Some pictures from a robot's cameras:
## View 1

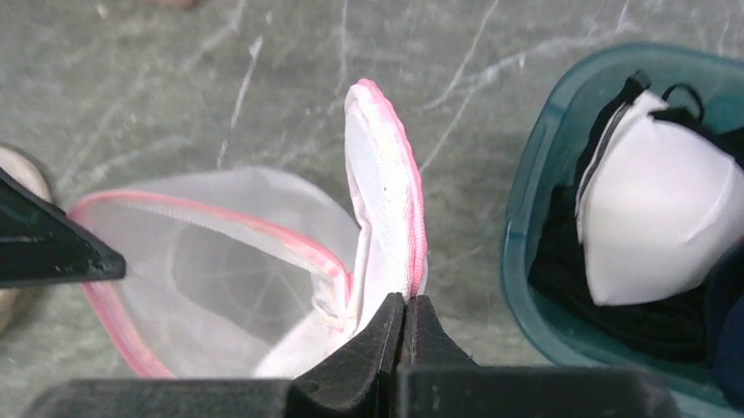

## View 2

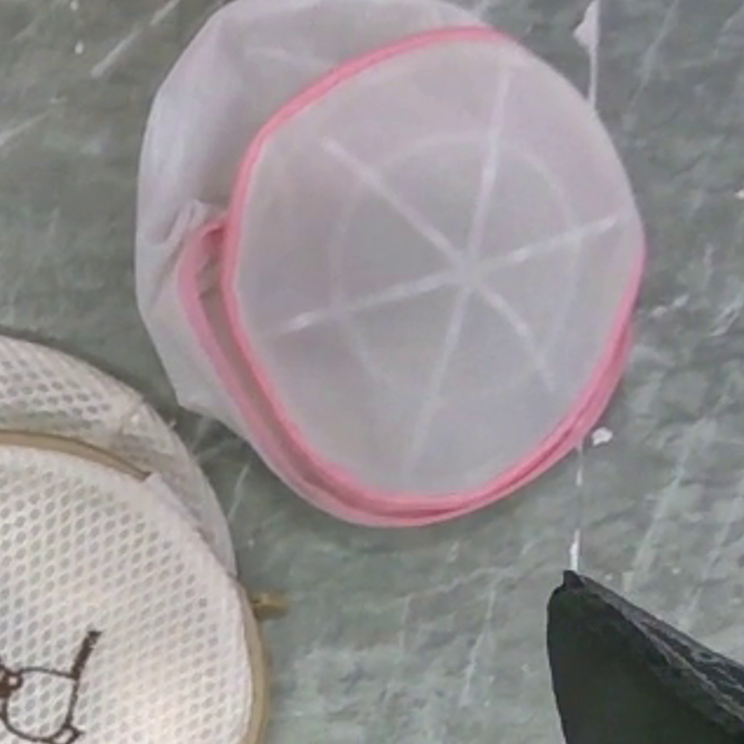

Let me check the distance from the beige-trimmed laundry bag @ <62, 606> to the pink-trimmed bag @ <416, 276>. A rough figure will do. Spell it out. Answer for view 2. six inches
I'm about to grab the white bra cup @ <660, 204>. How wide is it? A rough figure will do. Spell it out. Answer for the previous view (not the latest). five inches
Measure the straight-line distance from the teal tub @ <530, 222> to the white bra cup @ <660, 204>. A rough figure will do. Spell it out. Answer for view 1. three inches
